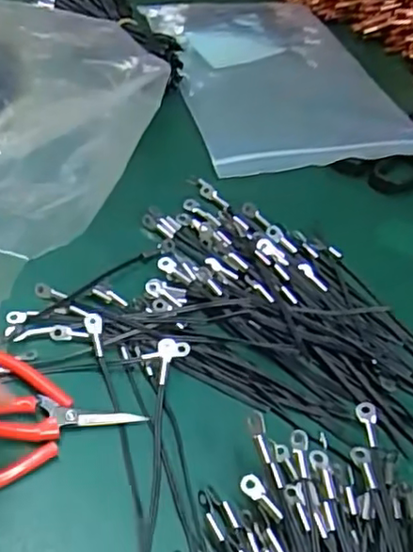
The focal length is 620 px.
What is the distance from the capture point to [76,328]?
1.045 ft

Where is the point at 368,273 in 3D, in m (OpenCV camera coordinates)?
(0.093, 0.001, 0.383)

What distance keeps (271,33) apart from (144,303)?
0.314 metres

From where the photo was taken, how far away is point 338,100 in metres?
0.483

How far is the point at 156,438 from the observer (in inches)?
11.07

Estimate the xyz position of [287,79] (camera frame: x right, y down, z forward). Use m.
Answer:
(0.058, -0.147, 0.509)

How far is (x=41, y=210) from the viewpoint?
0.294m

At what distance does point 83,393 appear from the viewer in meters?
0.303

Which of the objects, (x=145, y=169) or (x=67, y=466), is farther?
(x=145, y=169)

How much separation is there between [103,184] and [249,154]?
5.03 inches

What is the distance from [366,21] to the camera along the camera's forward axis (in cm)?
58.0

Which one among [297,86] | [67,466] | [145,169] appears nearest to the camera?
[67,466]

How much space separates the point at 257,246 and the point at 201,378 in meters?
0.102

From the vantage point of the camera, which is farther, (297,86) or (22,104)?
(297,86)

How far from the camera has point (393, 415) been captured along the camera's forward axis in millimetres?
314

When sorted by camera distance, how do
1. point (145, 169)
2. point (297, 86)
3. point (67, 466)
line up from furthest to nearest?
point (297, 86) → point (145, 169) → point (67, 466)

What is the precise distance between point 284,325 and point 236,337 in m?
0.027

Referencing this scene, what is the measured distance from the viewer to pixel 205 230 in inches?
15.01

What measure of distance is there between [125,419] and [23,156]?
0.157m

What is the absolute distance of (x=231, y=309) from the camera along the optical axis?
0.331m

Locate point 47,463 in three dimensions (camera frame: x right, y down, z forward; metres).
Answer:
(-0.072, 0.085, 0.266)

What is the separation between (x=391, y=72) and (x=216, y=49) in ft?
0.493
